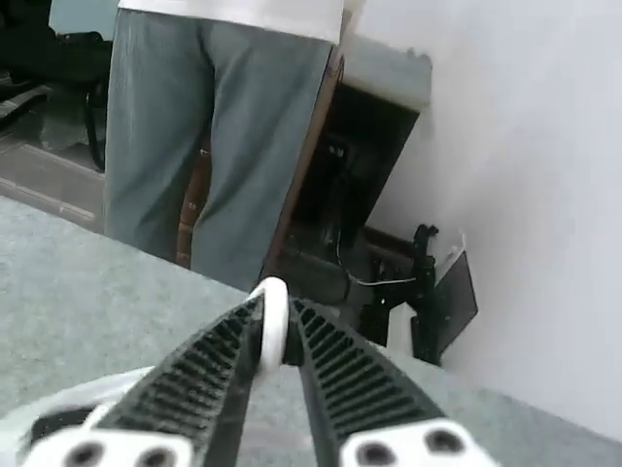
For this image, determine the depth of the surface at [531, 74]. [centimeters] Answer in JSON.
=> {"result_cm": 139.0}
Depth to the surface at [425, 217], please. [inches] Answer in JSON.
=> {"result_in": 73.2}
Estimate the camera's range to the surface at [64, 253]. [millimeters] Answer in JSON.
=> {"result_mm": 501}
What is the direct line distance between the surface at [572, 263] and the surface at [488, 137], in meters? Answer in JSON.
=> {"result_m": 0.764}
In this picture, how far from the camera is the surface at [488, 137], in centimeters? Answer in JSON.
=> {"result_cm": 155.9}
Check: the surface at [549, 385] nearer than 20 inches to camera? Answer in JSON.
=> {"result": false}
